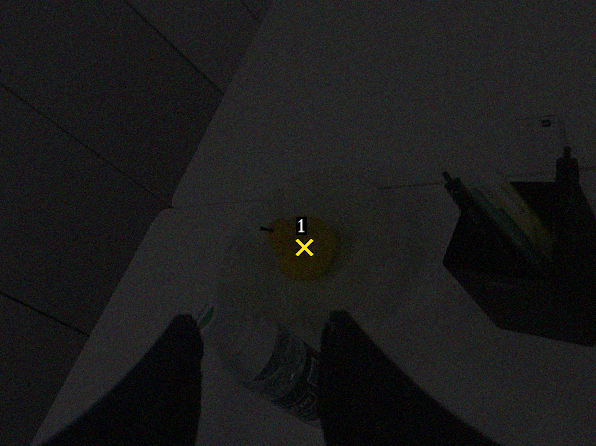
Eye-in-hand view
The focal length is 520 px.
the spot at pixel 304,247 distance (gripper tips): 43.9 cm
